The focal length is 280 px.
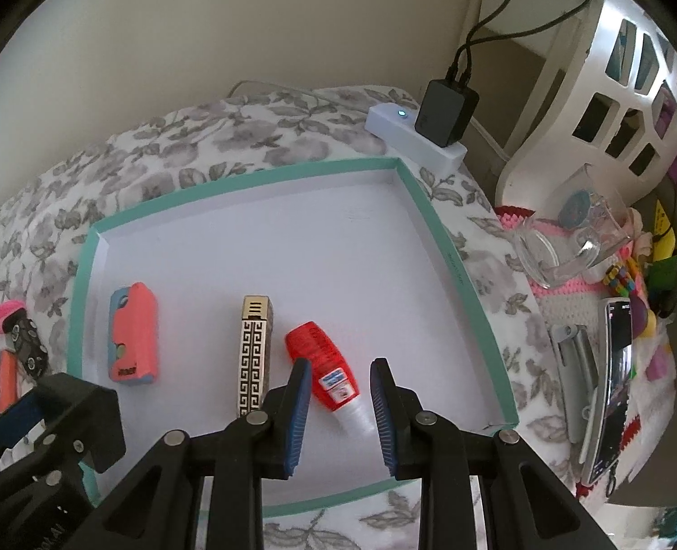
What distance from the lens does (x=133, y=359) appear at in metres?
0.13

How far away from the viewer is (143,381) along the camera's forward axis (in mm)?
139

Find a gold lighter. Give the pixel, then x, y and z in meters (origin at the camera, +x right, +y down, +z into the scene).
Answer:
(254, 354), at (-0.047, 0.044, 0.145)

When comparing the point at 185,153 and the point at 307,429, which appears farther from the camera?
the point at 185,153

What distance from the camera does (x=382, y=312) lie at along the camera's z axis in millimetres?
186

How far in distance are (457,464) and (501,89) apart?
55.8 cm

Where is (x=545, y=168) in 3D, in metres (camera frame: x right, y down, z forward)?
(0.224, -0.121, 0.225)

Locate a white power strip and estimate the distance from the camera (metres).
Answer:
[412,133], 0.256 metres

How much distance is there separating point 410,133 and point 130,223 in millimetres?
285

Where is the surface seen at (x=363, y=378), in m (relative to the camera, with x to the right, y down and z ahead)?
(0.016, 0.064, 0.164)

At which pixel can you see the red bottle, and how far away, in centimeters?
[326,371], 14.5 centimeters

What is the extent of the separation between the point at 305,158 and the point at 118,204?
208 millimetres

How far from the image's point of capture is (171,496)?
39mm

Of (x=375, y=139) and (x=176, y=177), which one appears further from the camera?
(x=375, y=139)

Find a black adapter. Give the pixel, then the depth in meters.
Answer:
(446,109), 0.213 meters

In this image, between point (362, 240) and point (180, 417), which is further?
point (362, 240)

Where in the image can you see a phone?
(614, 385)

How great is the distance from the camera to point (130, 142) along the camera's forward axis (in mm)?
281

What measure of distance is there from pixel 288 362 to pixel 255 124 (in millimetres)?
279

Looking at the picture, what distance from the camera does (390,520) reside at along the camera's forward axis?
4.71 inches

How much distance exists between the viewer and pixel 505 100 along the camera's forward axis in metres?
0.36

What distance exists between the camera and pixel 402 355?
0.566 ft
